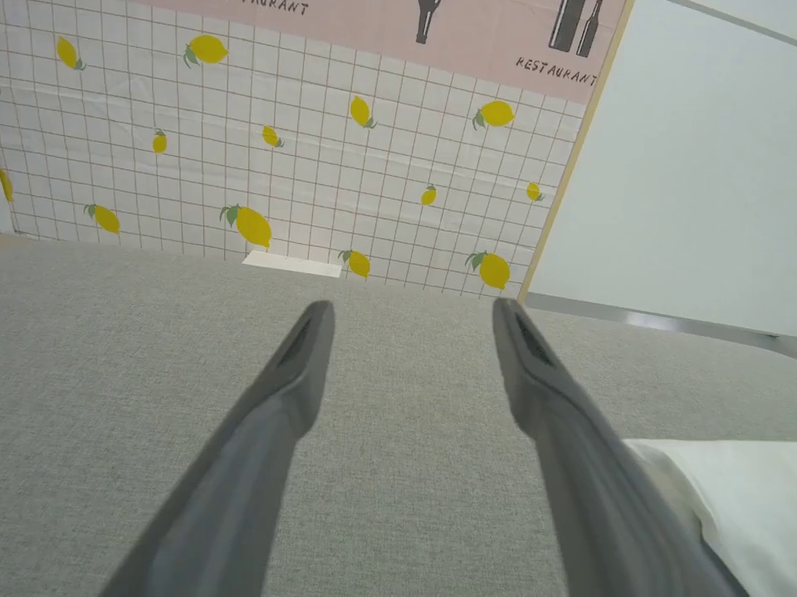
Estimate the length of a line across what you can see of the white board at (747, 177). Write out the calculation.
Physical size ≈ 78.4 cm
Edge pixels: (695, 319), (796, 48)
Apparent size = √((796 - 695)² + (319 - 48)²) = 289 px
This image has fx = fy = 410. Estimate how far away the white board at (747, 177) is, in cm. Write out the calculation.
Depth = focal length · physical size / apparent size = 410 · 78.4 / 289 = 111.2 cm
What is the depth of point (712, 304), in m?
1.289
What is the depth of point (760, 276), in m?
1.243
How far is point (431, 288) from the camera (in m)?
1.048
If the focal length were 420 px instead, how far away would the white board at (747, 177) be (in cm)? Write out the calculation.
Depth = focal length · physical size / apparent size = 420 · 78.4 / 289 = 113.9 cm
